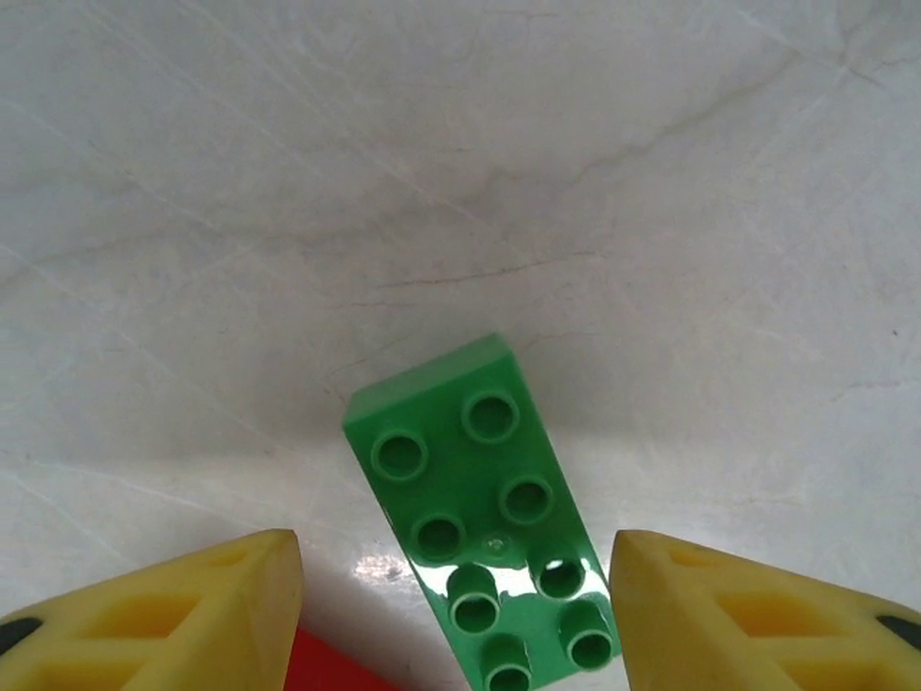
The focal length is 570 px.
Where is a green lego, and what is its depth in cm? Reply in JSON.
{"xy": [449, 442], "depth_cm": 9.4}
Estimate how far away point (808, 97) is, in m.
0.11
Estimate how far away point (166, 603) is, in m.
0.07
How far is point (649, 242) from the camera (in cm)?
11.1
